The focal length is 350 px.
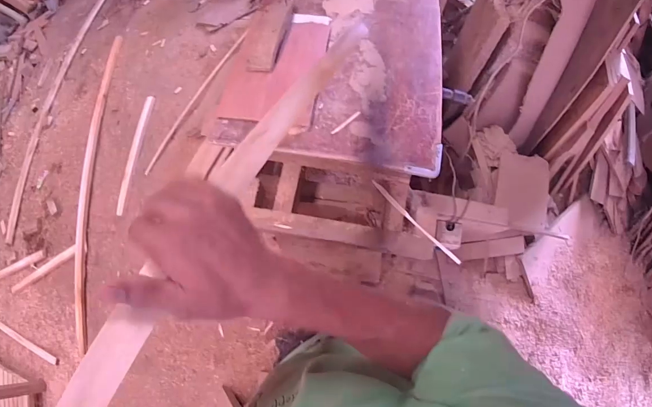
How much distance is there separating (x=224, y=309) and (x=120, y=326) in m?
0.086

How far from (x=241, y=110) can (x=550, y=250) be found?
1377mm

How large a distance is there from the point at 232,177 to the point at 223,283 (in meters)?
0.118

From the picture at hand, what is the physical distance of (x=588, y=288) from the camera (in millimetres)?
1248

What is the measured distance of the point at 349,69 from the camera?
0.868 m

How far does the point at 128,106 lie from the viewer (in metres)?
1.733

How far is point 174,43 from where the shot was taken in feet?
6.105

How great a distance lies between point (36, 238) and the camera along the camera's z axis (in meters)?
1.535

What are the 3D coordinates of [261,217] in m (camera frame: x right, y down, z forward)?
(-0.159, 0.034, 0.844)

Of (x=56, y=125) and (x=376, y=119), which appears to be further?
(x=56, y=125)

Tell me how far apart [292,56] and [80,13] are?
2.519m

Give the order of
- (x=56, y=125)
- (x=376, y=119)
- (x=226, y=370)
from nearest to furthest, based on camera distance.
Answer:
(x=376, y=119) < (x=226, y=370) < (x=56, y=125)

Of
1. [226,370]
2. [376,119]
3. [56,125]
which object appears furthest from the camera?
[56,125]

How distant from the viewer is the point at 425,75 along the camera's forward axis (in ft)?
2.775

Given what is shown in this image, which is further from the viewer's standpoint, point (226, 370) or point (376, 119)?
point (226, 370)

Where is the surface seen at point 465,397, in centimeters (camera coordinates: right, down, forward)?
(11.3, 15.3, 22.9)

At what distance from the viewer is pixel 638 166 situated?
126.7cm

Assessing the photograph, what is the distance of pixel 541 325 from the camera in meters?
1.224

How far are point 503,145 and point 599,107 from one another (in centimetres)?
49.0

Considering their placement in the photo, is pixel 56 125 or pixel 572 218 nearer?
pixel 572 218

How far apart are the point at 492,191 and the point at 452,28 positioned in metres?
1.022

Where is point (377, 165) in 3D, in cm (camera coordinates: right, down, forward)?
(12.2, -8.9, 80.8)

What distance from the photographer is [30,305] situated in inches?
55.12
